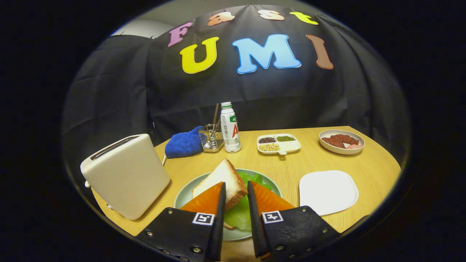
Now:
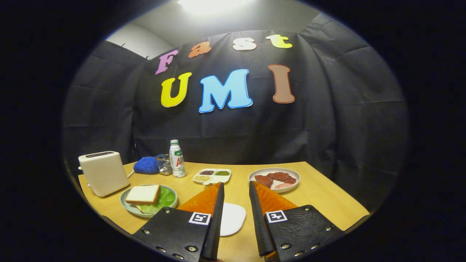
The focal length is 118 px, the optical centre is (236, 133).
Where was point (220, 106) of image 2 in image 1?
[265, 66]
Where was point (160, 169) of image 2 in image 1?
[204, 146]
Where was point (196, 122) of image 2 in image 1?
[235, 85]
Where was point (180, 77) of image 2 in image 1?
[203, 42]
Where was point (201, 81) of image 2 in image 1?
[234, 44]
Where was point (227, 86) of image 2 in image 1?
[268, 48]
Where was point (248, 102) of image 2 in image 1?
[296, 63]
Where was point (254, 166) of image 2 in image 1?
[310, 129]
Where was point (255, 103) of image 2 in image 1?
[302, 65]
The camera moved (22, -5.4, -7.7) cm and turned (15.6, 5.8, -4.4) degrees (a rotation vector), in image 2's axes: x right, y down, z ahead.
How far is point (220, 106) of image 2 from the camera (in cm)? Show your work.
In image 1: (265, 66)
Lens distortion: too large to triangulate
Estimated depth ≈ 70.8 cm
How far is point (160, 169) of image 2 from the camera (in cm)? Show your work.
In image 1: (204, 146)
Lens distortion: too large to triangulate
Estimated depth ≈ 49.5 cm
